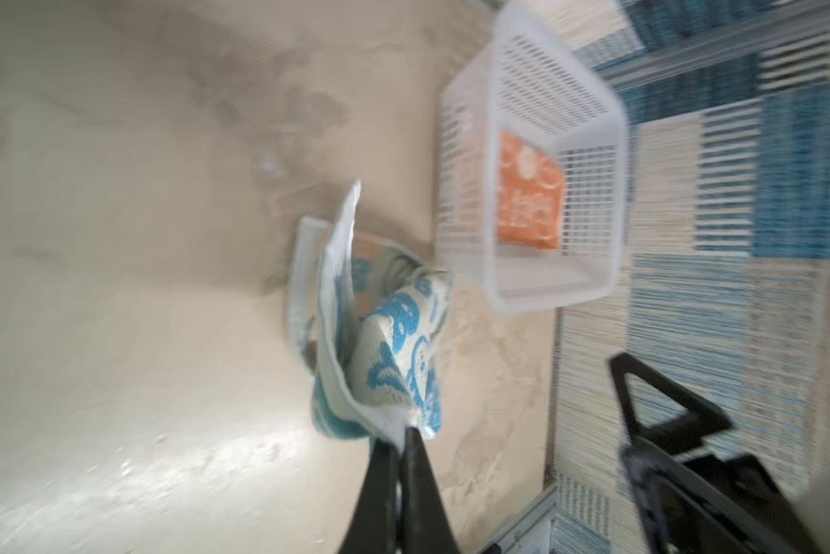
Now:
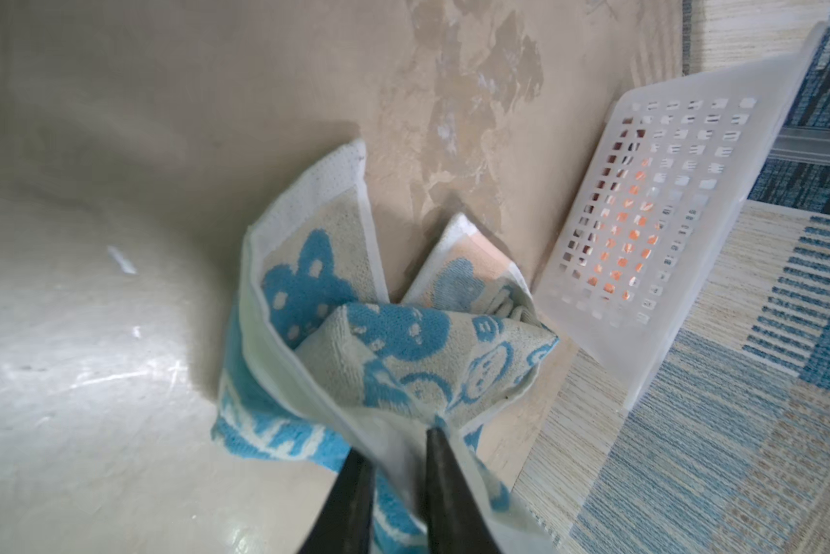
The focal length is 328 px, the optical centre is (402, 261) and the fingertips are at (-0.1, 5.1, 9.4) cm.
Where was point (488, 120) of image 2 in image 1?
[306, 149]
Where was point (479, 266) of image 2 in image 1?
[359, 251]
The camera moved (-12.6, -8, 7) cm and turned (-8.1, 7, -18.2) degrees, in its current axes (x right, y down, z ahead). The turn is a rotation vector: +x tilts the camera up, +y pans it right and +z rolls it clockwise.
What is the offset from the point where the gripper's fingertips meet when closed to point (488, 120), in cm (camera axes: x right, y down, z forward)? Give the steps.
In image 1: (306, 149)
Lens distortion: small
With the camera's turn undone = (306, 149) rotated by (8.1, -7, 18.2) degrees = (306, 55)
Parallax in x = 306 - 488 = -182 px
Pixels from centre = 306 - 402 = -96 px
Depth = (focal length × move right - pixels from centre × move ahead) / parallax = (328 × (-12.6) - (-96) × 7) / (-182) = (-4132.8 - (-672)) / (-182) = -3460.8 / (-182) = 19.0 cm
Right of the camera ≈ 5.0 cm
Down from the camera ≈ -7.6 cm
From the fingertips = (right, down, depth) - fingertips = (5.0, -7.6, 19.0) - (-0.1, 5.1, 9.4) = (5.1, -12.7, 9.6) cm
Is that point where the fingertips would close? no
